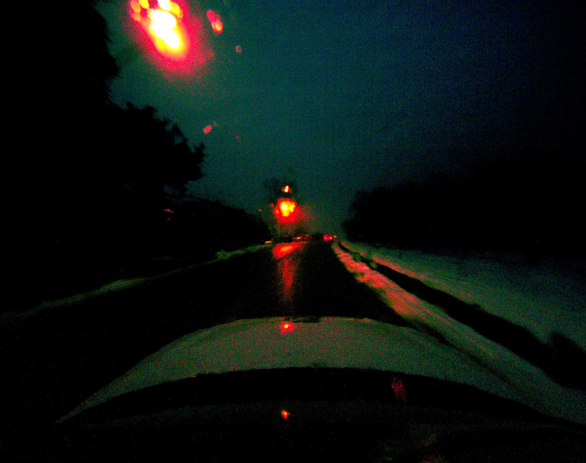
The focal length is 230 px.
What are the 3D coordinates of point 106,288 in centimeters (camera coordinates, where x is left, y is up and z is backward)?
(491, -150, -621)

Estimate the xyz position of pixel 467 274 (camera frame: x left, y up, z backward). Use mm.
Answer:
(-5081, -1242, -6401)

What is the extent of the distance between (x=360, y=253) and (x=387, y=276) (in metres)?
8.01

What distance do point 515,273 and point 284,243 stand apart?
99.8 feet

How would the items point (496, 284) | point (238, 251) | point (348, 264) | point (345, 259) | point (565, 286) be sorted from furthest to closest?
point (238, 251)
point (345, 259)
point (348, 264)
point (565, 286)
point (496, 284)

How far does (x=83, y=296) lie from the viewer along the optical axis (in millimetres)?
5427

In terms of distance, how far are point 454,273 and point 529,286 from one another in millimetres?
1550

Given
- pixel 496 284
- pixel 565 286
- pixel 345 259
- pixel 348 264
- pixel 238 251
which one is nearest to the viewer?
pixel 496 284

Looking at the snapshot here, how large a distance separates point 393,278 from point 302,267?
13.1ft

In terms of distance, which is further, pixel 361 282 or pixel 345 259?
pixel 345 259

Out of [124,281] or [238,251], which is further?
[238,251]

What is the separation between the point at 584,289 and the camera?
564cm

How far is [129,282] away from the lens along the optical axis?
673cm

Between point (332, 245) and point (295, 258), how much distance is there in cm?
1204

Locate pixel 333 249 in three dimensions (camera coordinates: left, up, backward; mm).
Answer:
(-3570, -1598, -19341)

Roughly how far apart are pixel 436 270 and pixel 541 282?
2.75 metres

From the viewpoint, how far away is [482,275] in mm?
6492

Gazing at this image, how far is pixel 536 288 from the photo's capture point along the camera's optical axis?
5.19 metres

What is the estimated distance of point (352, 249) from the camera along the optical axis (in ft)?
59.3

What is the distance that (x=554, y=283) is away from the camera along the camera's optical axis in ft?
20.5

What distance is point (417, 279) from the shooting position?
6.39 metres

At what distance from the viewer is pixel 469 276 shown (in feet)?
19.8
